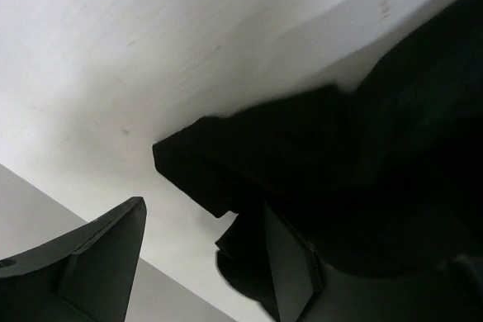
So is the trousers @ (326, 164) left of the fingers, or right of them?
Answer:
Should be right.
